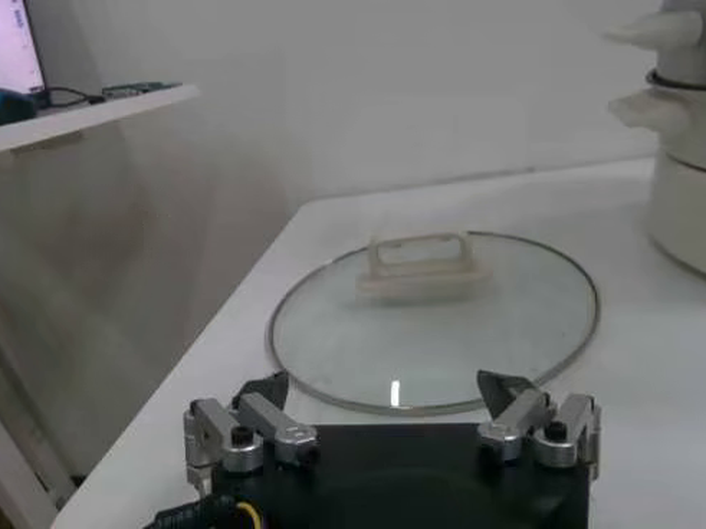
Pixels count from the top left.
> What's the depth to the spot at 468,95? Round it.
27 inches
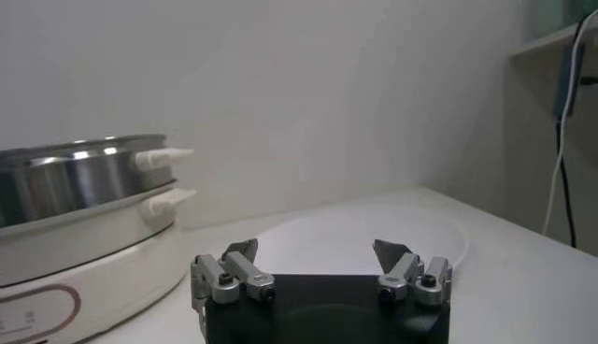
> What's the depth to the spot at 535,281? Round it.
12 inches
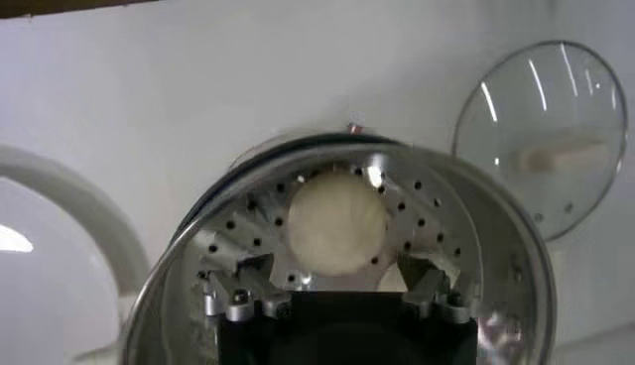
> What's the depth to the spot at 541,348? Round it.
10 inches
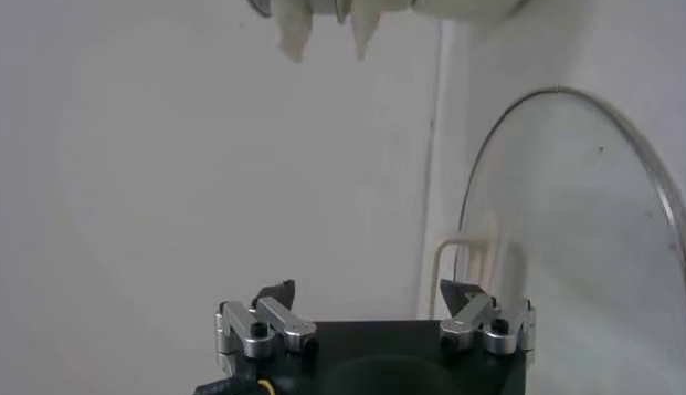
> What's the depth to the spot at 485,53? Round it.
14 inches
